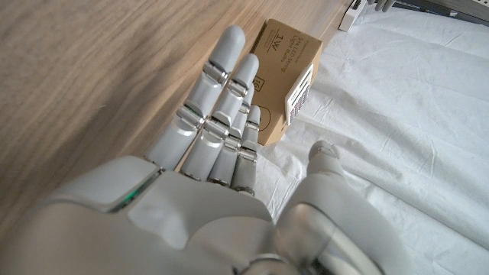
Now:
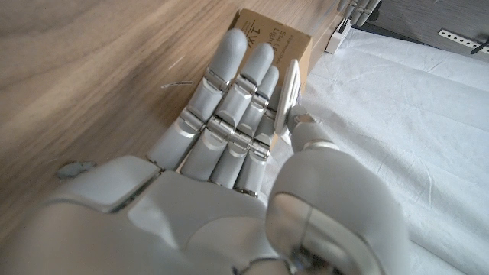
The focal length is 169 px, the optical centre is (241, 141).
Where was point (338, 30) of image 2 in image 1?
[352, 7]
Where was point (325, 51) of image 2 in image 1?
[339, 29]
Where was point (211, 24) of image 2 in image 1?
[247, 35]
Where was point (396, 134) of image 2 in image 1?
[405, 111]
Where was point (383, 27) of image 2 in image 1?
out of view
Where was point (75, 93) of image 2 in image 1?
[179, 94]
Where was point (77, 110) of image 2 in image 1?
[178, 104]
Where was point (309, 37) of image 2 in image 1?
[320, 42]
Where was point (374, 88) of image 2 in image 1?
[386, 65]
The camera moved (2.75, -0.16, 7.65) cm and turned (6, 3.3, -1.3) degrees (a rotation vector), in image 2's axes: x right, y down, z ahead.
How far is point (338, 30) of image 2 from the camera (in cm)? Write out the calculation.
Same point in image 1: (352, 7)
Lens distortion: small, but non-square pixels can throw off triangulation
Depth by eye ≈ 76.6 cm
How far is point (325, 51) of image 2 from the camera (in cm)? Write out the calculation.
Same point in image 1: (339, 29)
Lens distortion: small, but non-square pixels can throw off triangulation
Depth by eye ≈ 81.0 cm
